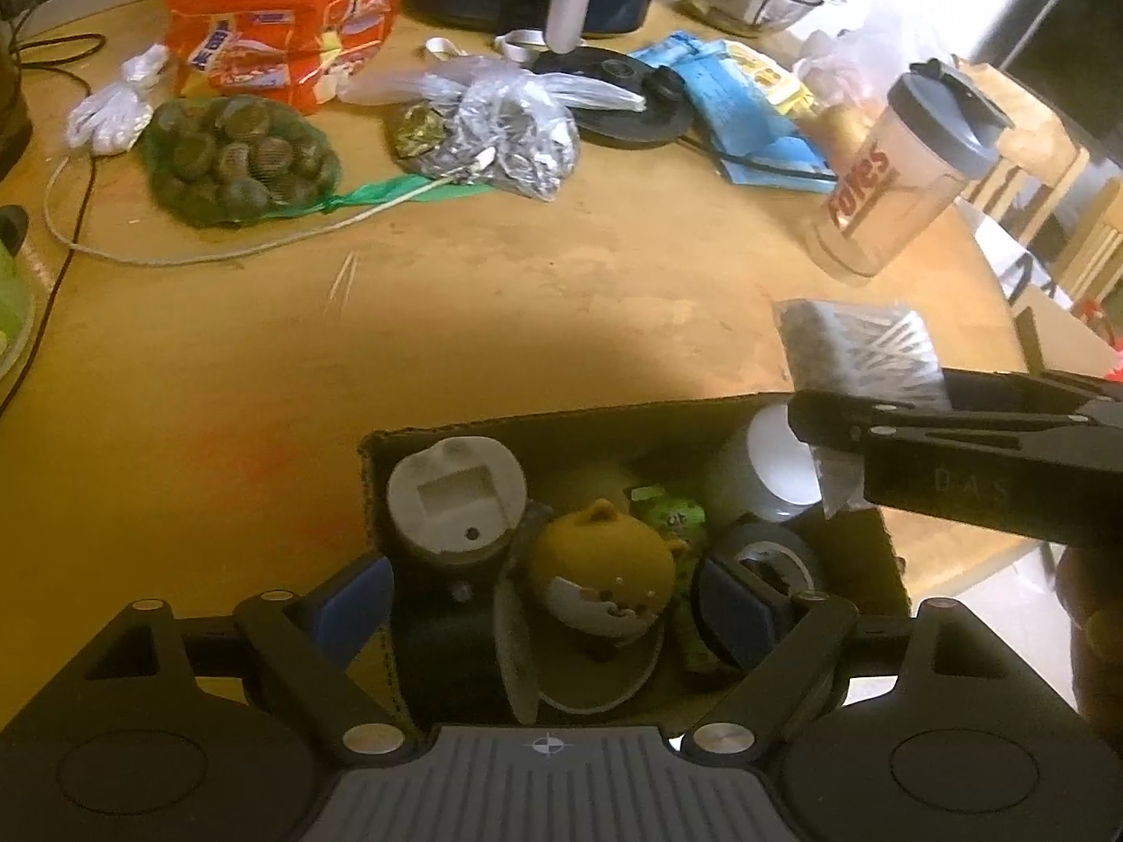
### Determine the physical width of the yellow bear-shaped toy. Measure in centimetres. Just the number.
6.1

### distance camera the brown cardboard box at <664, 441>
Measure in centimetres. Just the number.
28.8

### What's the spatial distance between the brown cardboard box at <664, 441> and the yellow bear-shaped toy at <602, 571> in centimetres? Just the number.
8.3

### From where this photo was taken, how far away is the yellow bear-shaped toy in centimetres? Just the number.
23.4

